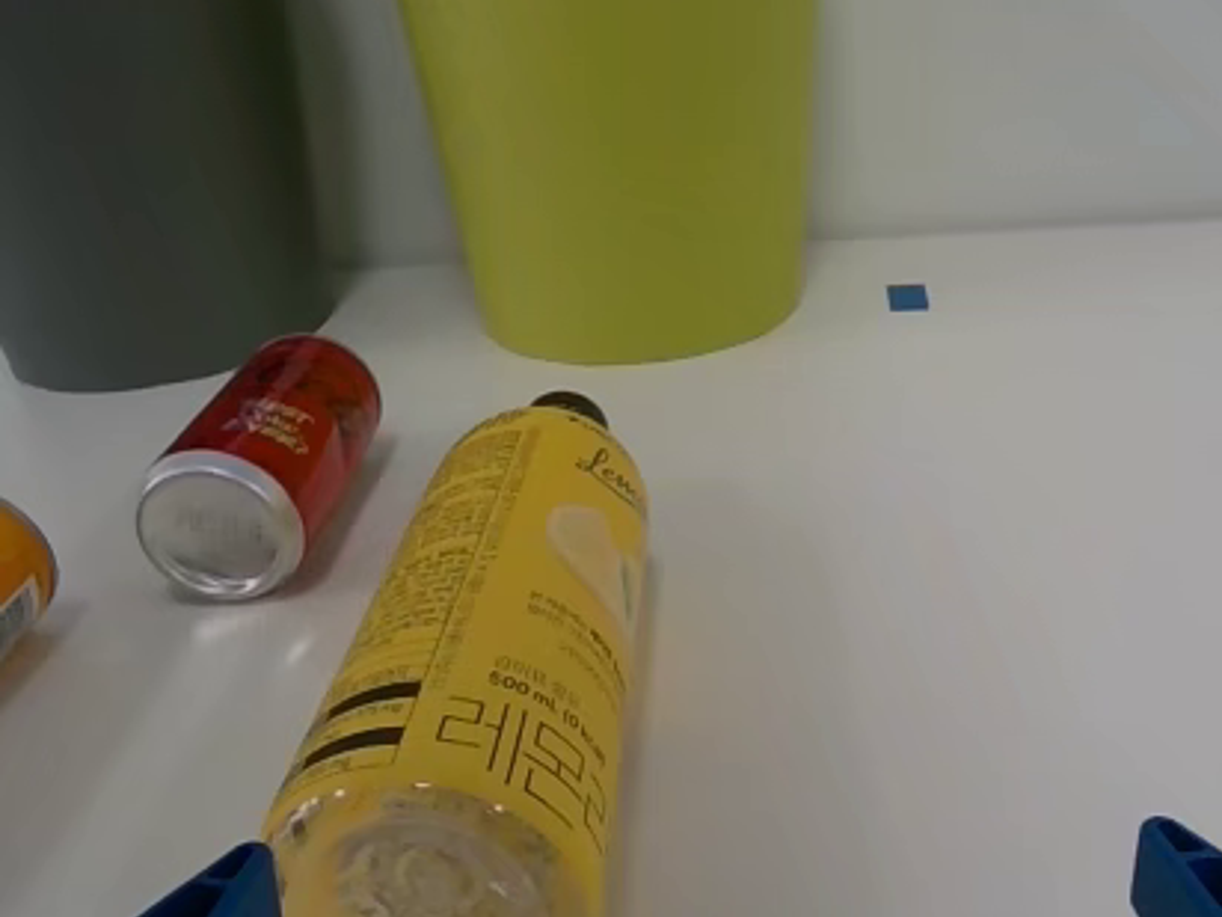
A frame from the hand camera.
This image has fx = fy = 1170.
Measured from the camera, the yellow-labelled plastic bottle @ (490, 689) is 21.7 centimeters away.
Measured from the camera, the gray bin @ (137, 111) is 48.5 centimeters away.
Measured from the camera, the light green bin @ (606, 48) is 44.8 centimeters away.
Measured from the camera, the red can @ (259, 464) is 34.9 centimeters away.
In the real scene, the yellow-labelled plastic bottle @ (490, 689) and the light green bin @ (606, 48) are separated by 31.5 centimeters, point to point.
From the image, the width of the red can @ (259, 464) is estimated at 5.2 centimeters.
